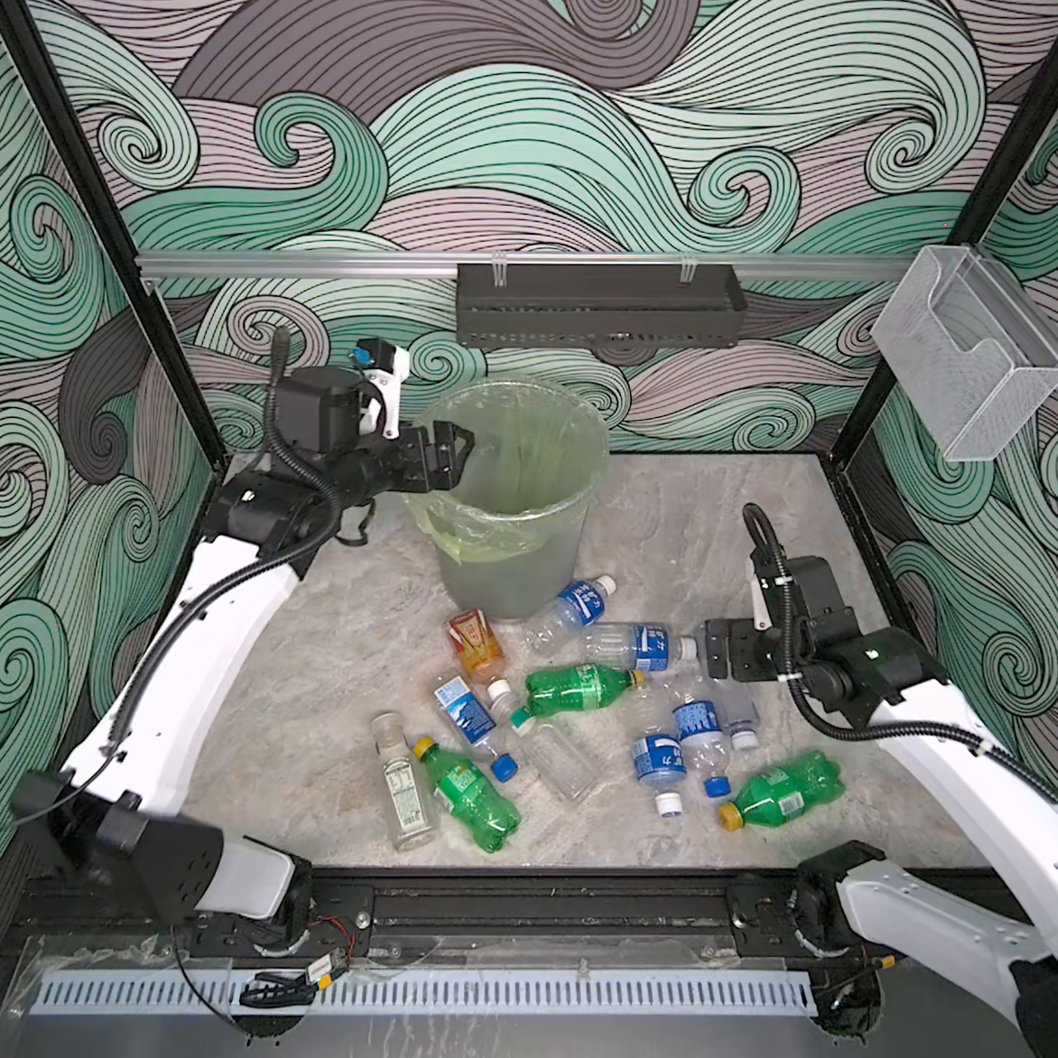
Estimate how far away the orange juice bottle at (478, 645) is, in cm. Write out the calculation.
Opposite edges: (457, 610), (498, 680)
Real size ≈ 11.4 cm
Apparent size = sqrt((498 - 457)^2 + (680 - 610)^2) = 81 px
Focal length ≈ 660 px
Depth = focal length * real size / apparent size = 660 * 11.4 / 81 = 92.9 cm
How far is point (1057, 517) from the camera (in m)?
0.803
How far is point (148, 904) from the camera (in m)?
0.411
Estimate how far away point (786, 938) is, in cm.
73.1
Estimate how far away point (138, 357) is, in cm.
102.2
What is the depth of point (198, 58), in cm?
78.3
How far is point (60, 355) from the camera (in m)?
0.845
